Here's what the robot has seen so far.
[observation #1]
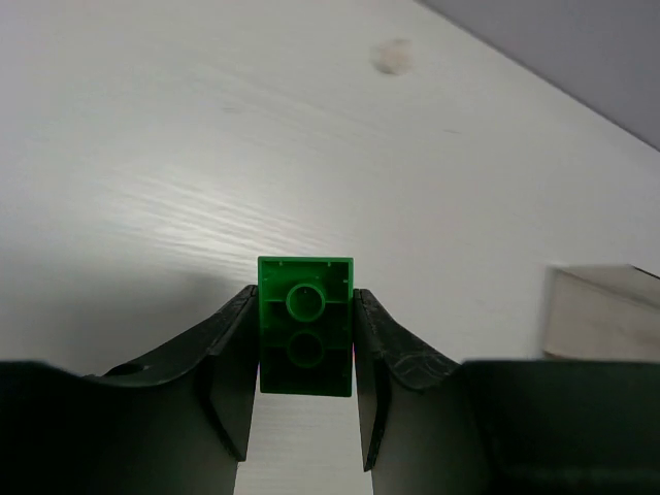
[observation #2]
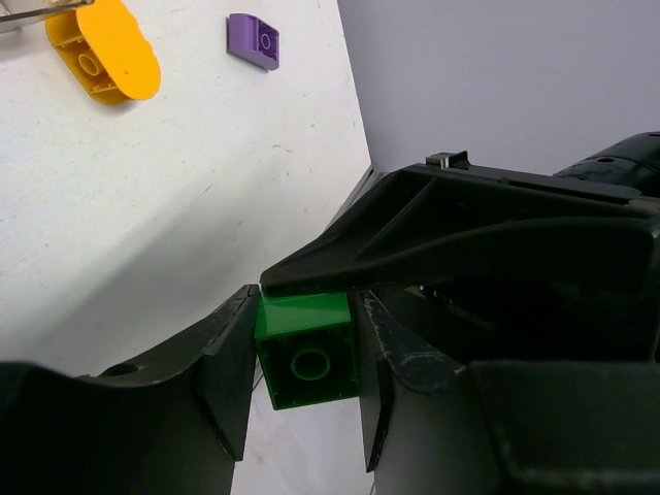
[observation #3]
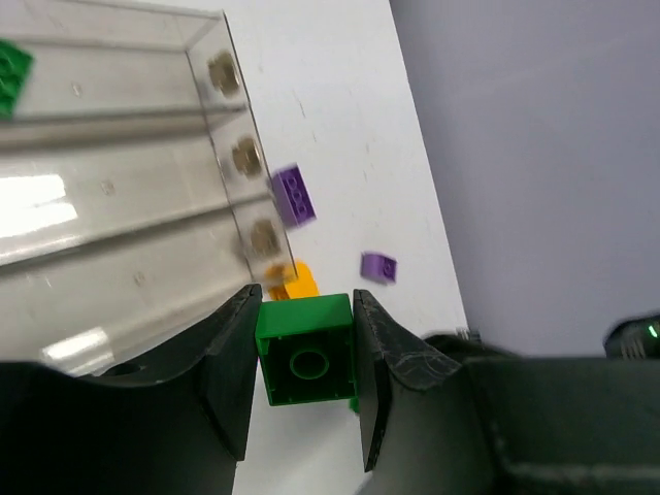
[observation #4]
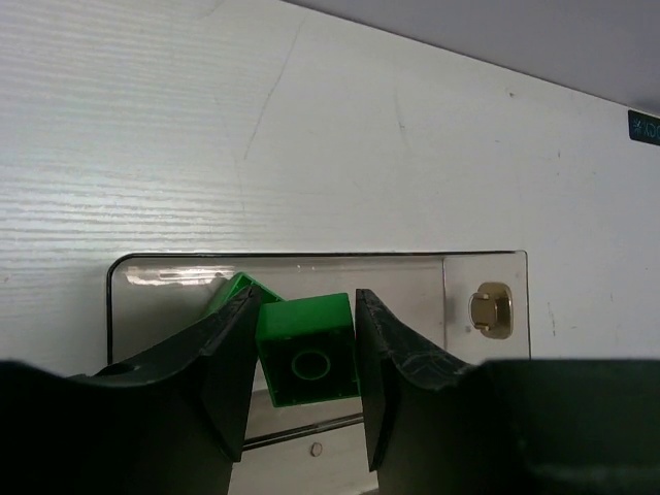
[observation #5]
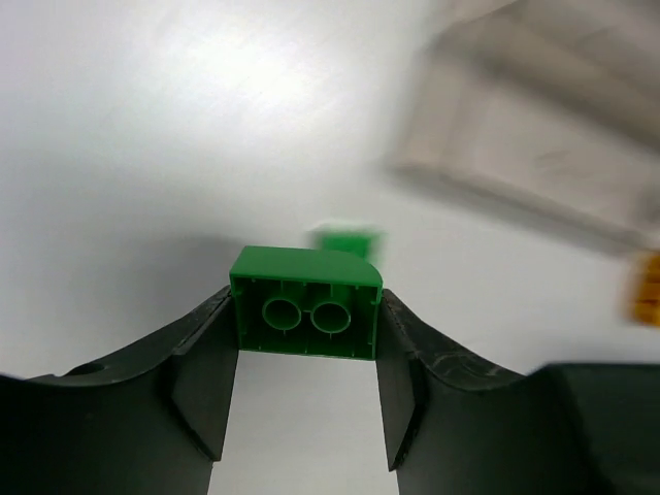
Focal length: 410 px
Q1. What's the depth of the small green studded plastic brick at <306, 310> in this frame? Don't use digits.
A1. One hundred thirty millimetres.

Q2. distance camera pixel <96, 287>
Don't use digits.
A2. Two hundred nine millimetres.

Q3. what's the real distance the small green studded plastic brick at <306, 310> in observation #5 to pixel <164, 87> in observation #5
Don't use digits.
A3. One hundred thirty-seven millimetres.

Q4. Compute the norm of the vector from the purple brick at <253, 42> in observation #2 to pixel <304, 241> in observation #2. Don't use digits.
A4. Two hundred twenty-nine millimetres.

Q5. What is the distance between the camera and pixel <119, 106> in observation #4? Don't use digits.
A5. One hundred ninety-nine millimetres.

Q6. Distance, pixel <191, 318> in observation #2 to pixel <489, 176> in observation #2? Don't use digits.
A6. Two hundred seventy-nine millimetres.

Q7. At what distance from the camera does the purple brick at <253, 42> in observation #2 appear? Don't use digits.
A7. Three hundred sixty-four millimetres.

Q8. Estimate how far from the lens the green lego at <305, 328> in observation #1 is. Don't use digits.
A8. One hundred twenty-eight millimetres.

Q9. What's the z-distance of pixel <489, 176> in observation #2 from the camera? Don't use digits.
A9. One hundred forty-five millimetres.

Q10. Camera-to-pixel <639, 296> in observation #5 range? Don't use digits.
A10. Three hundred nineteen millimetres.

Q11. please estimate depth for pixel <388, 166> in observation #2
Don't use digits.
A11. Seven hundred twenty-one millimetres.

